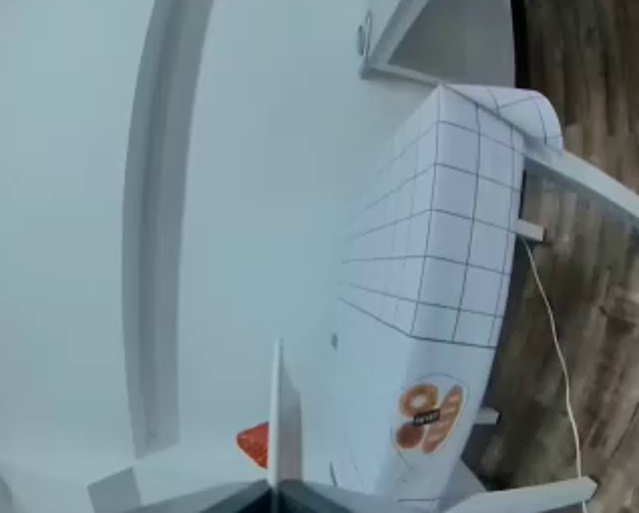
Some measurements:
distance camera the surface at (205, 67)
Measure in cm. Digits only.
91.9

Which of the surface at (386, 467) or the surface at (362, 113) is the shorter distance from the camera?
surface at (386, 467)

How big is the depth gap between the surface at (352, 367) and the surface at (449, 338) (cm)? Digits only.
26.0

How far does the surface at (3, 210) lie from the point of view of this shot (cm)? Digits only.
73.4

